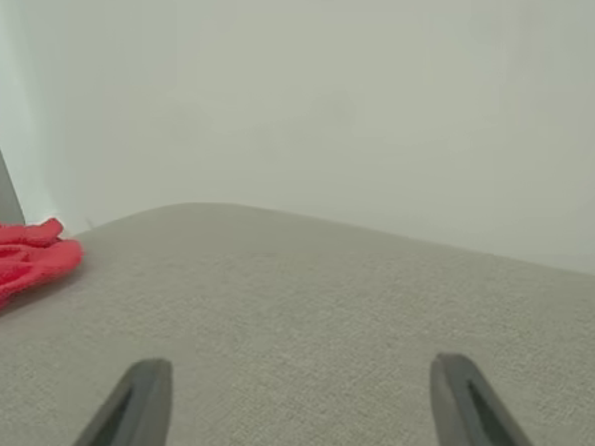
distant one of pixel <88, 389>, pixel <392, 254>: Pixel <392, 254>
dist pixel <443, 184> to pixel <392, 254>: 0.218 m
distance pixel <88, 389> to pixel <543, 274>: 0.265 m
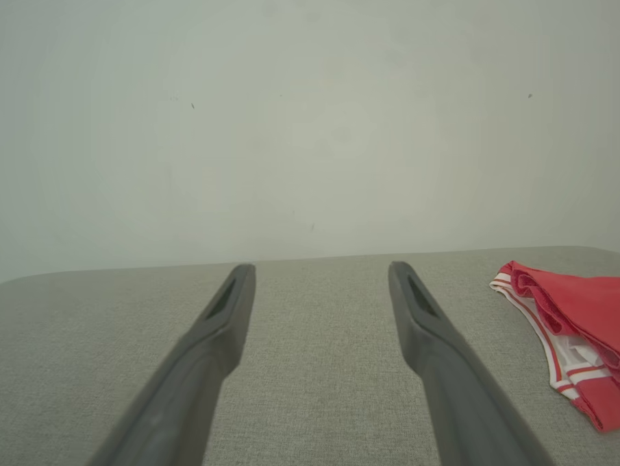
distant one of pixel <352, 50>, pixel <5, 204>: Pixel <5, 204>
dist pixel <129, 329> to pixel <207, 90>: 0.430 m
distance pixel <128, 332> to pixel <315, 453>: 0.259 m
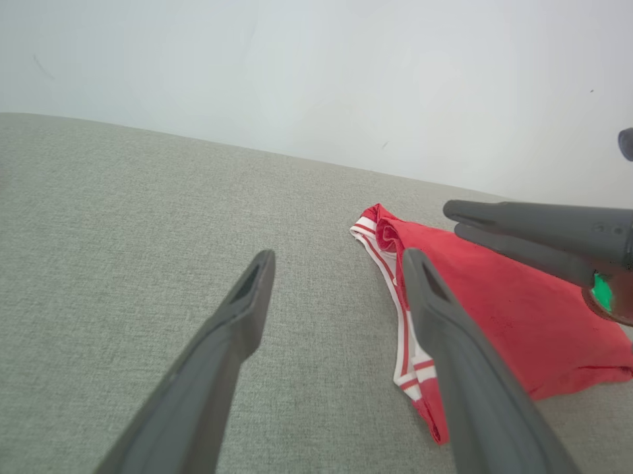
distant one of pixel <453, 346>, pixel <464, 139>: Pixel <464, 139>
dist pixel <10, 247> to pixel <97, 200>: 0.072 m
distance pixel <464, 139> to pixel <35, 174>: 0.658 m
